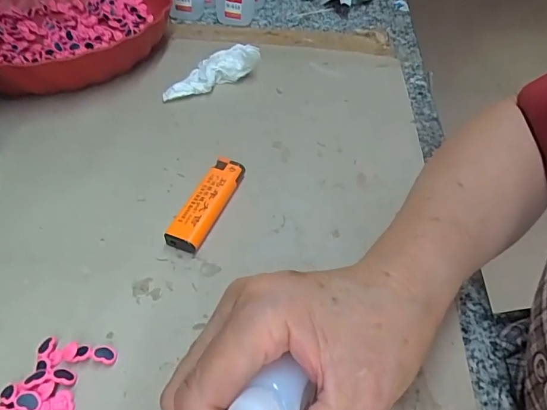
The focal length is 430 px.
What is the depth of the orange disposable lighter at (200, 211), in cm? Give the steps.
Endpoints: (234, 161), (176, 248)
True size: about 7.4 cm
Size in pixels = sqrt((234 - 176)^2 + (248 - 161)^2) = 105 px
Depth = focal length * true size / size in pixels = 430 * 7.4 / 105 = 30.3 cm
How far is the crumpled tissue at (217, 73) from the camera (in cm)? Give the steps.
Endpoints: (162, 94), (260, 54)
True size: about 9.8 cm
Size in pixels = sqrt((260 - 162)^2 + (94 - 54)^2) = 106 px
Depth = focal length * true size / size in pixels = 430 * 9.8 / 106 = 39.8 cm
